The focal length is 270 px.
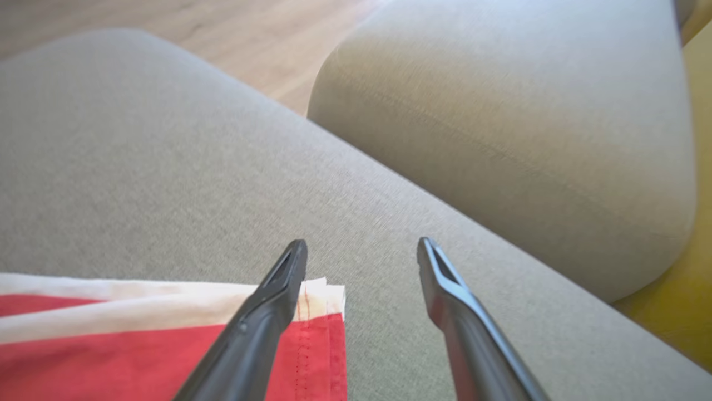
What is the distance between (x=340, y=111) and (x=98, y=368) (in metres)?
0.372

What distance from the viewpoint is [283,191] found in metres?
0.260

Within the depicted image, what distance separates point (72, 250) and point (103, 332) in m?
0.073

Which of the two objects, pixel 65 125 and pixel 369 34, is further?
pixel 369 34

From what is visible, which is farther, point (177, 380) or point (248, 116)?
point (248, 116)

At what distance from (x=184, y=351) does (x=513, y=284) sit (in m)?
0.247

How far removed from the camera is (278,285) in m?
0.084

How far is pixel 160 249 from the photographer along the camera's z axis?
20.8cm

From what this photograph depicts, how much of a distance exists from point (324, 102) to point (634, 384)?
444mm

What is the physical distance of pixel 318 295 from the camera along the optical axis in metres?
0.205

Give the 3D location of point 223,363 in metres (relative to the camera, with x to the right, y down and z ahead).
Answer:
(-0.029, 0.036, 0.060)

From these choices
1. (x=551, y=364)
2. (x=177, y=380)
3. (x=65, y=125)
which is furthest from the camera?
(x=65, y=125)

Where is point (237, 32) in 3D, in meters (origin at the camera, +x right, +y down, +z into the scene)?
(-0.478, -0.679, 1.100)

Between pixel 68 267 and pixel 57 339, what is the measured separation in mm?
51

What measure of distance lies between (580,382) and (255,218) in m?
0.286

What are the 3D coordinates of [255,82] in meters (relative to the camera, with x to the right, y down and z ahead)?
(-0.346, -0.410, 0.953)

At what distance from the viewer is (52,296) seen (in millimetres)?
177

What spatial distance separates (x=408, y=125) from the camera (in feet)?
1.280

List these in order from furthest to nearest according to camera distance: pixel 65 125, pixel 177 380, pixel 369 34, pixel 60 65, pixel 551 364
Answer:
pixel 369 34, pixel 60 65, pixel 65 125, pixel 551 364, pixel 177 380

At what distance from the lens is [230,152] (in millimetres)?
277

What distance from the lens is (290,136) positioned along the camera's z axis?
0.299 meters

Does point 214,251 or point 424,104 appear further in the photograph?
point 424,104

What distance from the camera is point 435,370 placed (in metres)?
0.194
